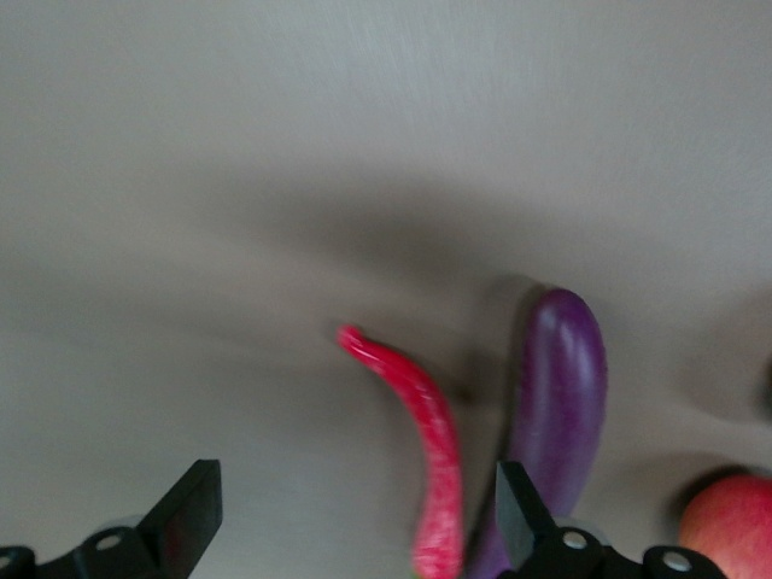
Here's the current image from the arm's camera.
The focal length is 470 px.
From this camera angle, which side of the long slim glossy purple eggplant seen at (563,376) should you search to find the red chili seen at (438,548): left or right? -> left
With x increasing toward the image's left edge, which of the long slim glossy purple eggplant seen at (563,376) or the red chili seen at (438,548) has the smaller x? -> the long slim glossy purple eggplant
